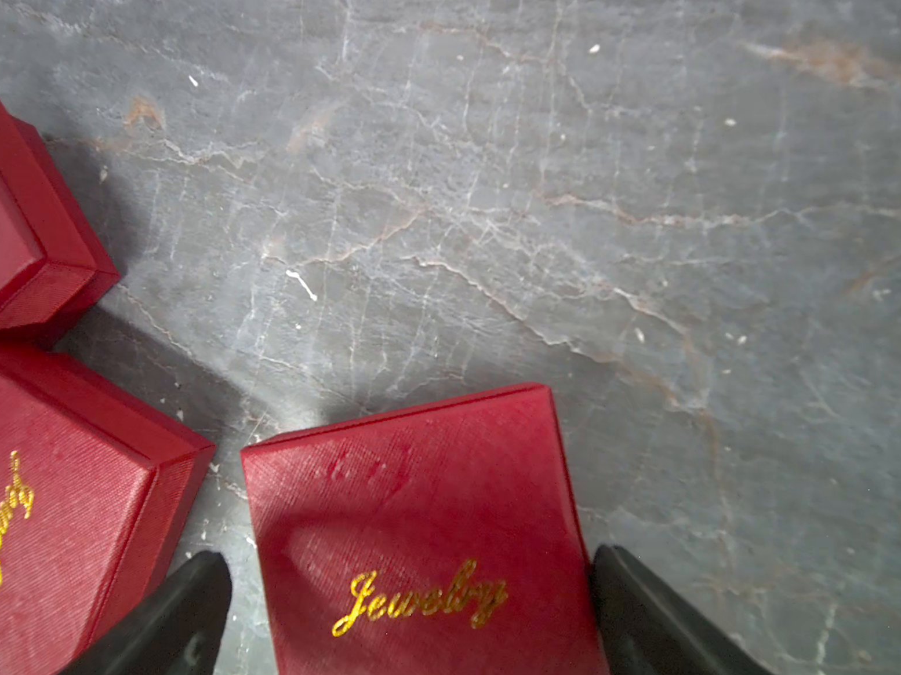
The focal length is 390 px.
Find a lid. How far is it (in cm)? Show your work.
Location: (406, 495)
Endpoints: (266, 599), (582, 536)
Size in pixels = √((582 - 266)² + (599 - 536)²) = 322 px
Physical size ≈ 8.0 cm
Distance from the camera = focal length × physical size / size in pixels = 390 × 8.0 / 322 = 9.7 cm
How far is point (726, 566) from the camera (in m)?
0.12
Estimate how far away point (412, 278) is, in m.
0.14
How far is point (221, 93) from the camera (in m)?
0.15
